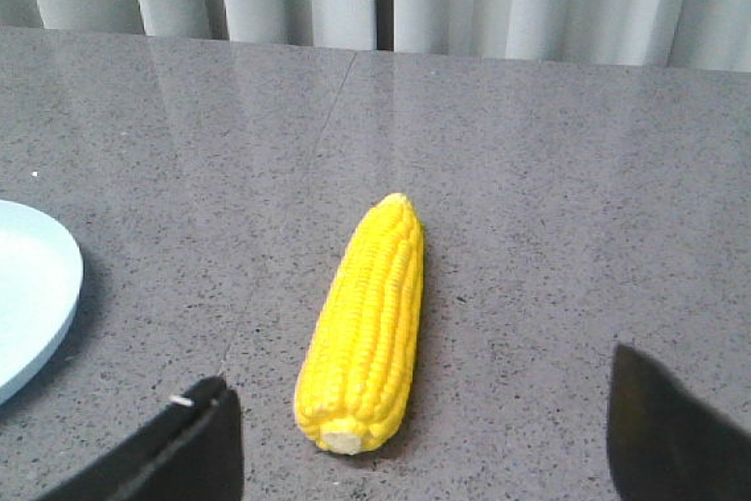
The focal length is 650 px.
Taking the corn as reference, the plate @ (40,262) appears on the left side in the photo.
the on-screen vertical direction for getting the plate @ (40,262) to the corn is down
